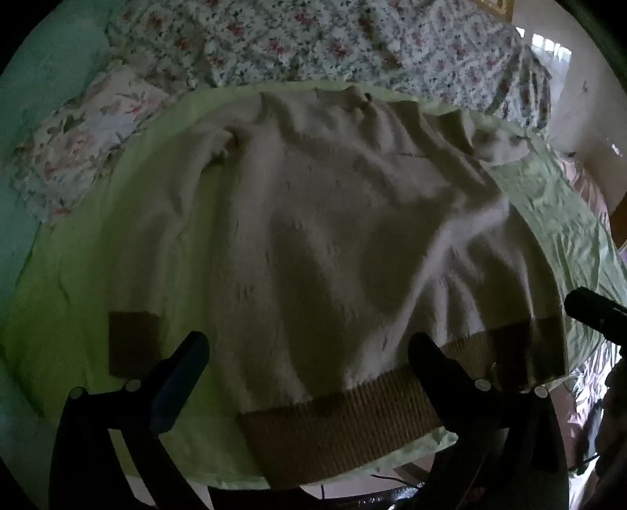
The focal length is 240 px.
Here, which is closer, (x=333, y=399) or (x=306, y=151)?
(x=333, y=399)

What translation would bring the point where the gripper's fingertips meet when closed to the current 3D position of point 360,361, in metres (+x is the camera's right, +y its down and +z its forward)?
(0.047, 0.051, 0.068)

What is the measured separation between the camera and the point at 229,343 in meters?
0.23

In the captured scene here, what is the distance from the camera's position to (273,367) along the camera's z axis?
0.689 feet

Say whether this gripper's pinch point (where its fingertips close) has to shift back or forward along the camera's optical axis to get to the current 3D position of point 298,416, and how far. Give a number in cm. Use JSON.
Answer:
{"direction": "forward", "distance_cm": 5.4}

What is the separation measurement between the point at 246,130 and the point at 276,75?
0.21 meters

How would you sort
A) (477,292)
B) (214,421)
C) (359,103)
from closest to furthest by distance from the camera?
(214,421) → (477,292) → (359,103)

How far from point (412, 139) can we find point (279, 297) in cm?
40.5

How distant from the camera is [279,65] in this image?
431mm

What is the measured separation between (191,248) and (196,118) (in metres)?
0.42

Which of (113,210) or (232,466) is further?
(113,210)

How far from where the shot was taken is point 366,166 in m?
0.35

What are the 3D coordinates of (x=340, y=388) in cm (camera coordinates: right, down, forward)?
(2.9, 11.0, 19.2)

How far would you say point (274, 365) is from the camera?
0.21 metres

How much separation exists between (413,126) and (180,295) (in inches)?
20.51

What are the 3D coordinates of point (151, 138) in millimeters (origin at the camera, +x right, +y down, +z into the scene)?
(-357, -287, 417)

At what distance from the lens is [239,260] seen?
27.9 centimetres

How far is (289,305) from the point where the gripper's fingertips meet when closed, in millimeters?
118

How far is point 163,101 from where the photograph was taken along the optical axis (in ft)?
1.46

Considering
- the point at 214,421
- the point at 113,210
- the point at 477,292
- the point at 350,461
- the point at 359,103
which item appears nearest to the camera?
the point at 350,461

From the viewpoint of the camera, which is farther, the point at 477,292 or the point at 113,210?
the point at 113,210

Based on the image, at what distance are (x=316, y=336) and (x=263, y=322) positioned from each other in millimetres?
55

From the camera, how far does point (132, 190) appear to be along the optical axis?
15.11 inches

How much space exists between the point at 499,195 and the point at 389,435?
391 millimetres

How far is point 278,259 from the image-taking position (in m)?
0.28

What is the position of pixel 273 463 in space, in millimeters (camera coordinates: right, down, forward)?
(-30, 177, 160)

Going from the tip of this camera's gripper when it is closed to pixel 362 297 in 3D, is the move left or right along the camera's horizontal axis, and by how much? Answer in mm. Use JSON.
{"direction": "right", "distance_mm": 54}
